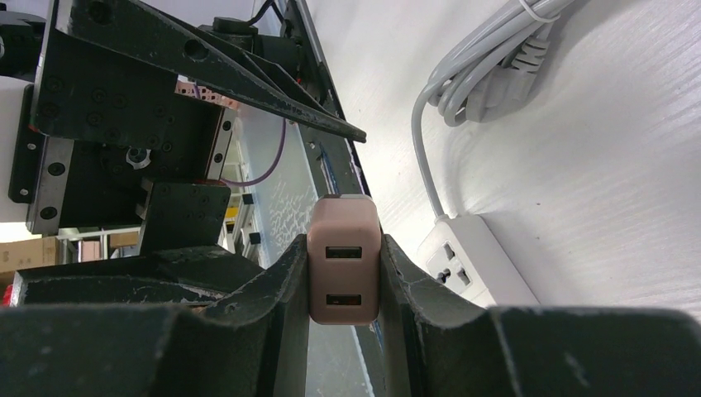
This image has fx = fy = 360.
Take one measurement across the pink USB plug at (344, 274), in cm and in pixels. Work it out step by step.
Real span ≈ 4.9 cm
Endpoints: (344, 195), (344, 323)
Span in pixels = 323 − 195 = 128 px
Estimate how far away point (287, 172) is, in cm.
63.2
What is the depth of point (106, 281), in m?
0.156
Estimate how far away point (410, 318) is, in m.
0.066
